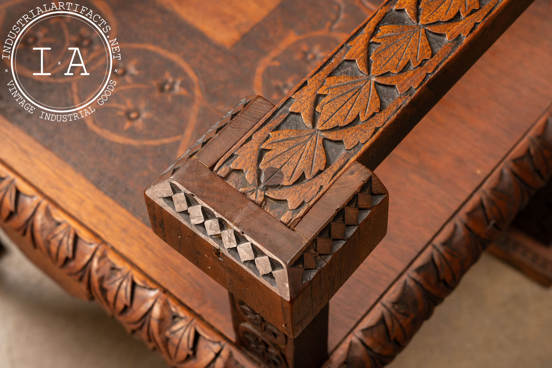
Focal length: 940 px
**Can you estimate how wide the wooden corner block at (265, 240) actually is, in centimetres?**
10.7

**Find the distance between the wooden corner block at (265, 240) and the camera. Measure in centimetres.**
47.8

